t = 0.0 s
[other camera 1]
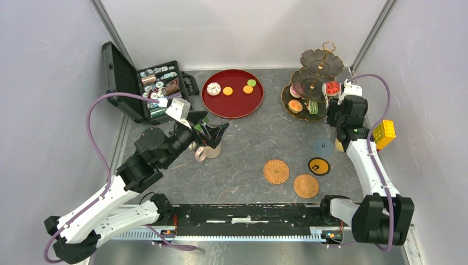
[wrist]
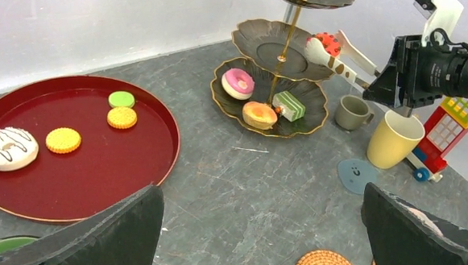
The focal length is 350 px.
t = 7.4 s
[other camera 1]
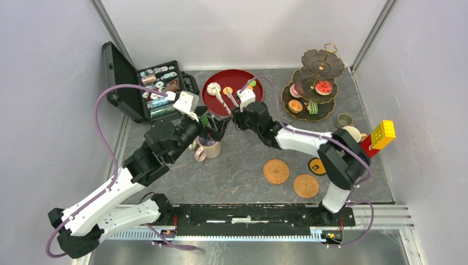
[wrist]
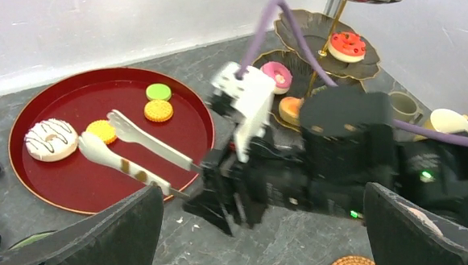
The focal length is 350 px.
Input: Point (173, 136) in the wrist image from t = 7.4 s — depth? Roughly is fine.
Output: By my estimate, point (173, 136) in the wrist image from t = 7.4 s is 61 cm from the camera.
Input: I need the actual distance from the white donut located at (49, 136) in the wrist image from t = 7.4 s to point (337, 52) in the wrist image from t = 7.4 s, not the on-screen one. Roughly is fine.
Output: The distance of the white donut located at (49, 136) in the wrist image from t = 7.4 s from point (337, 52) in the wrist image from t = 7.4 s is about 48 cm.
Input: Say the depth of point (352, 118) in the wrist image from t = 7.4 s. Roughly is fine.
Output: Point (352, 118) in the wrist image from t = 7.4 s lies at roughly 23 cm from the camera.
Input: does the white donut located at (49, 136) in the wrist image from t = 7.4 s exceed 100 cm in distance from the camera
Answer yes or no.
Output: No
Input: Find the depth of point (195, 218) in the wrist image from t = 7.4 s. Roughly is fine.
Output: From where the picture was taken, point (195, 218) in the wrist image from t = 7.4 s is about 51 cm away.
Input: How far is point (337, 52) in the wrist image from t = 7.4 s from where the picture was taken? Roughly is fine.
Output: Point (337, 52) in the wrist image from t = 7.4 s sits 60 cm from the camera.
